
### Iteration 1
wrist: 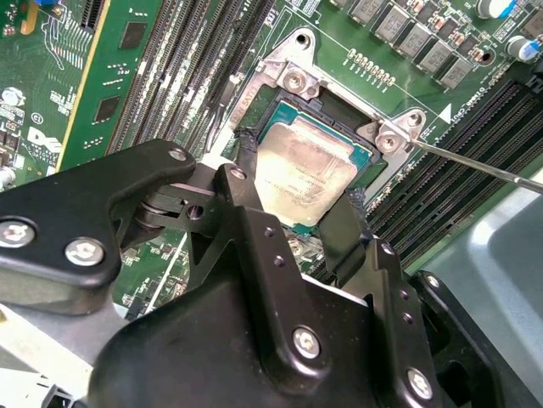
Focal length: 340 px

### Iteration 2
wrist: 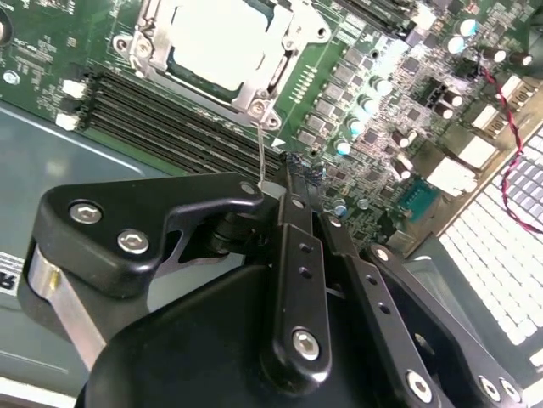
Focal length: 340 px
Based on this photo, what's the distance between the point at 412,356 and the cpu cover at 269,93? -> 15.7 centimetres
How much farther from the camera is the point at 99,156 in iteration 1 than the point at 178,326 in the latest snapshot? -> 8.2 centimetres
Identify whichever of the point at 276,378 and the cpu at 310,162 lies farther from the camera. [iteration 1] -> The cpu at 310,162
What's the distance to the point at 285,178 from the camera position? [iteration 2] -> 14.7 centimetres
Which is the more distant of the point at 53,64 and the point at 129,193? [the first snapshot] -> The point at 53,64
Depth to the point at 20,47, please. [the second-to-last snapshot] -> 13.1 centimetres
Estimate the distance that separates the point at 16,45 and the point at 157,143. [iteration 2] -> 9.0 centimetres
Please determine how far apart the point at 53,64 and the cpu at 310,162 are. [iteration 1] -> 11.2 centimetres
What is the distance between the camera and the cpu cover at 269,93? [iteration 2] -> 19.2 centimetres
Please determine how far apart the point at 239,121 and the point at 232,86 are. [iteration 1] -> 1.4 centimetres
